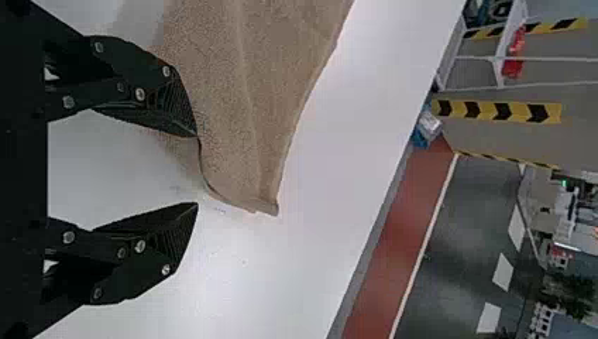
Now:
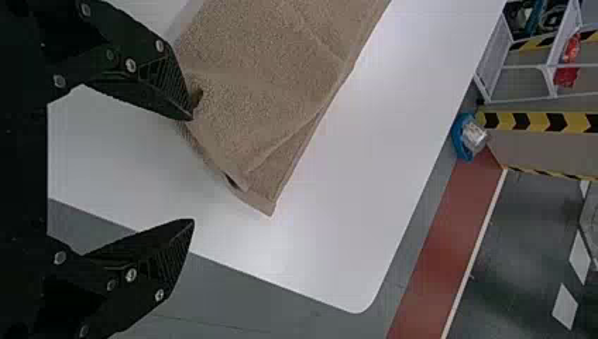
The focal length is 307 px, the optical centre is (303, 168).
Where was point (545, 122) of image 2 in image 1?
[493, 111]
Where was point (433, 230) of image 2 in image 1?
[391, 216]
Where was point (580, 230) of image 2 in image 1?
[517, 205]
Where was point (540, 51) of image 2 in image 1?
[490, 41]
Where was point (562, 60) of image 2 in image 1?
[509, 52]
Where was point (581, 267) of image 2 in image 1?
[517, 237]
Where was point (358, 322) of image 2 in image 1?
hidden
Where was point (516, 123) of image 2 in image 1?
[468, 112]
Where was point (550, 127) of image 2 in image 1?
[497, 116]
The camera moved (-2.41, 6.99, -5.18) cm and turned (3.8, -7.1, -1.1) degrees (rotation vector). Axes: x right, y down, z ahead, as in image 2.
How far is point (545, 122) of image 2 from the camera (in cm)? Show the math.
In image 1: (493, 111)
Lens distortion: small
Without the rotation = (493, 111) rotated by (-3.8, 7.1, 1.1) degrees = (549, 132)
Disparity in y = 132 - 122 = 10 px
Pixels from centre = 132 - 168 = -36 px
Depth = (focal length * move down - pixels from centre * move ahead) / disparity = (307 * 6.99 - (-36) * (-5.18)) / 10 = (2145.93 - 186.48) / 10 = 1959.45 / 10 = 195.9 cm
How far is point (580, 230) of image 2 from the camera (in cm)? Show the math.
In image 1: (517, 205)
Lens distortion: small
Without the rotation = (517, 205) rotated by (-3.8, 7.1, 1.1) degrees = (581, 236)
Disparity in y = 236 - 230 = 6 px, too small to triangulate
Estimated depth ≈ 537.2 cm
